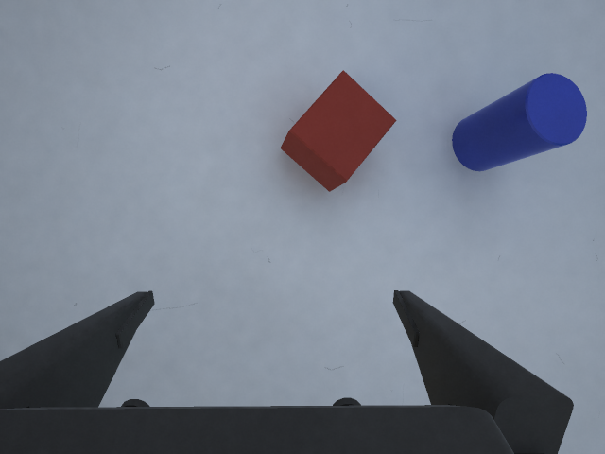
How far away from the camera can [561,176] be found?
0.867ft

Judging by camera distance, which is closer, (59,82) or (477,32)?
(59,82)

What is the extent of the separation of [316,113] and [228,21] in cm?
9.0

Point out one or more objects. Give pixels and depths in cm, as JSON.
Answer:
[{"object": "cylinder", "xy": [522, 124], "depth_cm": 18.9}, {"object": "block", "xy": [337, 132], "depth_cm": 19.3}]

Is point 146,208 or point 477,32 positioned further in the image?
point 477,32

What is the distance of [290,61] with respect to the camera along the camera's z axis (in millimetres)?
226

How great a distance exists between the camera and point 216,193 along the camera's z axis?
0.21 metres

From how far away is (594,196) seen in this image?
0.27m

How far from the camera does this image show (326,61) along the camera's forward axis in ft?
0.76

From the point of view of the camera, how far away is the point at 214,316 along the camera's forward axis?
205 mm

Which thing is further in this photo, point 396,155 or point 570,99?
point 396,155

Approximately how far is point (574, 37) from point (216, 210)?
1.002ft

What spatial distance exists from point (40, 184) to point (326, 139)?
0.516 feet

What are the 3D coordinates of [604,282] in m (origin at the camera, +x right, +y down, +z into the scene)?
(0.227, 0.042, 0.266)

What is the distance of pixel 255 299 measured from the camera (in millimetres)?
211

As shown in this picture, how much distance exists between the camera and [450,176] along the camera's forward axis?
9.63 inches

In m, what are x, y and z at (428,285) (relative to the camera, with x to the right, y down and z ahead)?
(0.084, 0.039, 0.235)

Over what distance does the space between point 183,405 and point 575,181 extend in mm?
312
